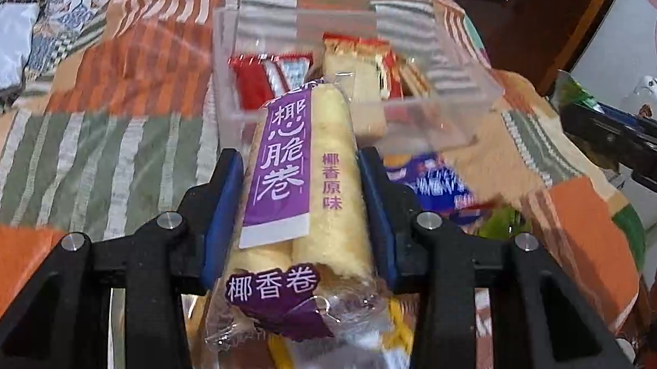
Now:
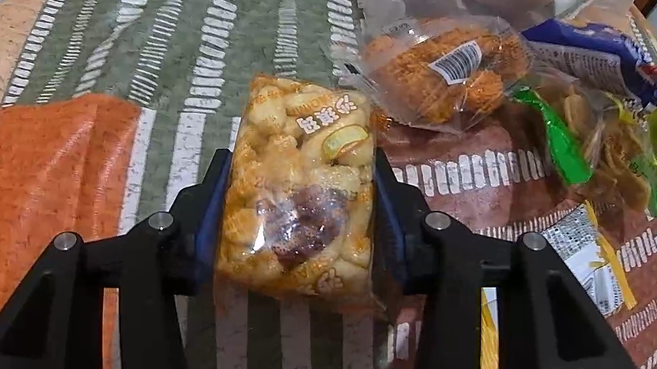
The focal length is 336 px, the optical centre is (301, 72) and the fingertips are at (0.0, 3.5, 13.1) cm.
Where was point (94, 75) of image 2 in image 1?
[47, 212]
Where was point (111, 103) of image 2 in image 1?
[60, 234]
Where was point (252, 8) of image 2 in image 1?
[145, 165]
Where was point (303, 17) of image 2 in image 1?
[178, 173]
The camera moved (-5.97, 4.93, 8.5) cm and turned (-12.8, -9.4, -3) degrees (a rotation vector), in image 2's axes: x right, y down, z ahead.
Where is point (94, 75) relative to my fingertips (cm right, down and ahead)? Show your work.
Match in image 1: (47, 212)
Lens distortion: too large to triangulate
Depth ≈ 14.4 cm
Right of the camera ≈ -10.3 cm
Down from the camera ≈ 0.1 cm
From the fingertips = (right, down, depth) − fingertips = (-10.3, 0.1, 14.4) − (0.0, 3.5, 13.1) = (-10.3, -3.4, 1.3) cm
Would closing now pinch that exact spot? no
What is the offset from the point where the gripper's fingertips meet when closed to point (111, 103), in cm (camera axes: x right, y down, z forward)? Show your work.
Match in image 1: (60, 234)
Lens distortion: too large to triangulate
Depth ≈ 13.6 cm
Right of the camera ≈ -8.8 cm
Down from the camera ≈ 1.4 cm
From the fingertips = (right, down, depth) − fingertips = (-8.8, 1.4, 13.6) − (0.0, 3.5, 13.1) = (-8.8, -2.1, 0.5) cm
Would closing now pinch that exact spot? no
